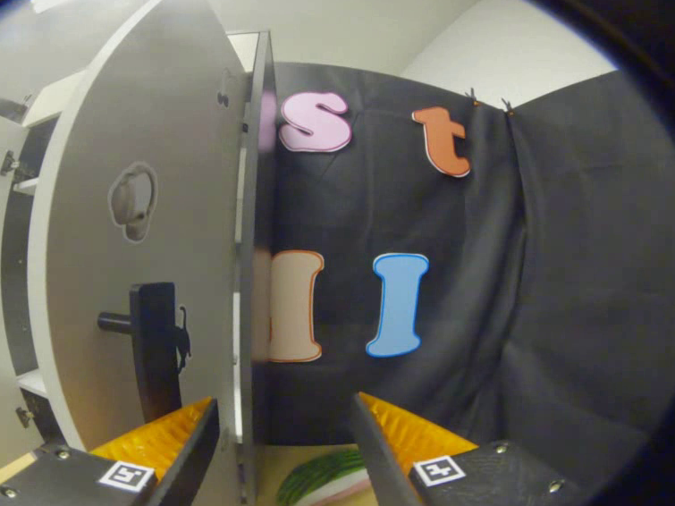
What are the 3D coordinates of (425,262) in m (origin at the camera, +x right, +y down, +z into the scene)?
(0.250, 0.026, 0.790)

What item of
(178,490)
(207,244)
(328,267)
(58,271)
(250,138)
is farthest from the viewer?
(328,267)

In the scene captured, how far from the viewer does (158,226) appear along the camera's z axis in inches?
6.95

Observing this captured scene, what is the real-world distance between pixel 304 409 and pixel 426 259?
1.968ft

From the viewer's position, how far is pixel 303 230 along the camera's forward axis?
719 millimetres

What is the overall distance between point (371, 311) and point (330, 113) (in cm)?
64.3

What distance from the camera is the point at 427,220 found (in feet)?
2.606

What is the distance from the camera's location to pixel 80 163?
0.094 meters

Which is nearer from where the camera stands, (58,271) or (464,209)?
(58,271)

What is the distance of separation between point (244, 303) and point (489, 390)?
966 millimetres

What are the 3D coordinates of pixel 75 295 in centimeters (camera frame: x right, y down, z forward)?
(-12.6, 2.0, 9.5)

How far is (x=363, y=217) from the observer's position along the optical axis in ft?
2.474

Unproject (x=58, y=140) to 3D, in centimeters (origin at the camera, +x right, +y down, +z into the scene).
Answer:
(-13.0, -7.1, 8.0)

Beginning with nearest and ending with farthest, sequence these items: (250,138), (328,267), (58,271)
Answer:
1. (58,271)
2. (250,138)
3. (328,267)

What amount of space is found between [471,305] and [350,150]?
2.024 ft

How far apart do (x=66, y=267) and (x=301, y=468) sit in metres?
0.717

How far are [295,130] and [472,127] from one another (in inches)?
24.51

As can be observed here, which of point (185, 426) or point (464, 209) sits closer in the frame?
point (185, 426)

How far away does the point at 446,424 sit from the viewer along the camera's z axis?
0.804 meters

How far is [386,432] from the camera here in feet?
0.321

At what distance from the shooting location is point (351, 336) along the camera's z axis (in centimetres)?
74.5

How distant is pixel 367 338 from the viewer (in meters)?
0.754

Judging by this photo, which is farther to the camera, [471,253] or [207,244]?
[471,253]
